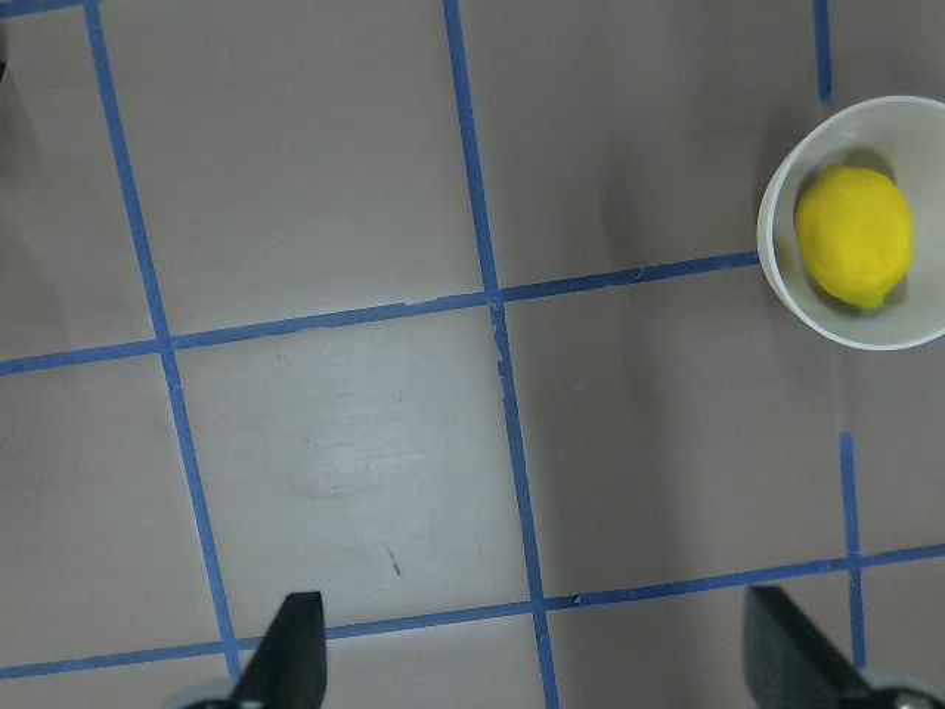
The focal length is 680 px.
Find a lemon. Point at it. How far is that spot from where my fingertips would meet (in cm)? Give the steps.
Where the fingertips would meet: pixel (529, 602), depth ≈ 16.0 cm
Lemon: pixel (854, 217), depth ≈ 42.0 cm
Forward = object depth - fingertip depth = 42.0 - 16.0 = 26.0 cm
Right of the fingertips ≈ 21.9 cm
Down from the fingertips ≈ -14.3 cm
Total distance = √(forward² + right² + down²) = √(26.0² + 21.9² + (-14.3)²) = 36.9 cm
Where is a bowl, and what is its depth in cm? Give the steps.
Pixel: (891, 133)
Edge pixels: (851, 107), (851, 346)
Apparent size = 346 - 107 = 239 px
True size ≈ 14.2 cm
Depth = focal length × true size / apparent size = 680 × 14.2 / 239 = 40.4 cm
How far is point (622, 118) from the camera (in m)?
0.463
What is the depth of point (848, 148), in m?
0.463
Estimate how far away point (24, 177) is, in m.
0.469
